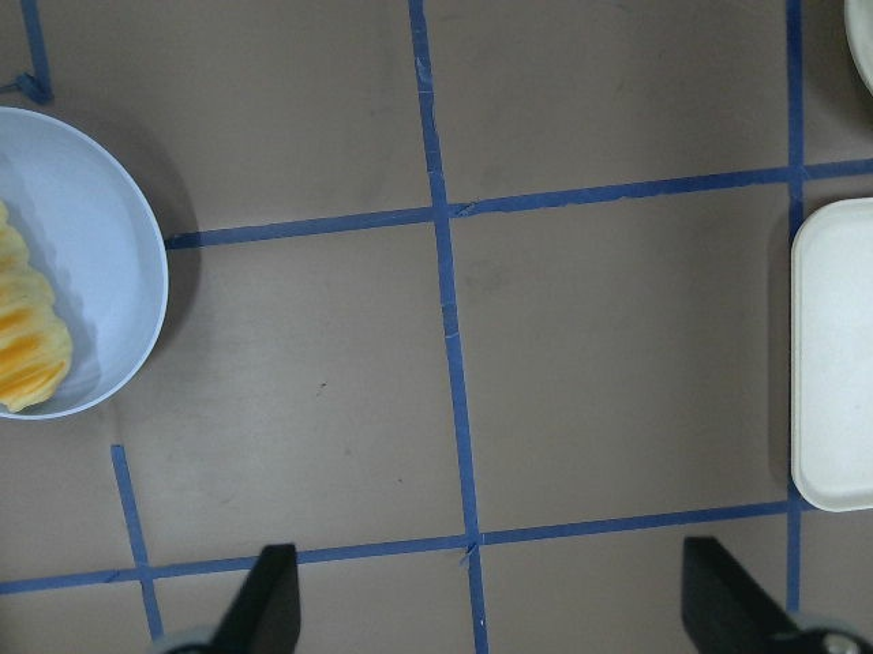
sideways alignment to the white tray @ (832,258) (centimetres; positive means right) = 25.3
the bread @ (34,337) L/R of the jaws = left
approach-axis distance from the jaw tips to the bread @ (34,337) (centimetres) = 24.6
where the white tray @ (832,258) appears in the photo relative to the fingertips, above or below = above
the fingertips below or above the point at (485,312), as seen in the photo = below
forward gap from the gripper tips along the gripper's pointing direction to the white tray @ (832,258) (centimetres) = 27.8
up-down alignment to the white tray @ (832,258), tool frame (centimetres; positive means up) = 7.4
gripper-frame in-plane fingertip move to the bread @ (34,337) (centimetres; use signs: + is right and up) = -27.0, 2.4
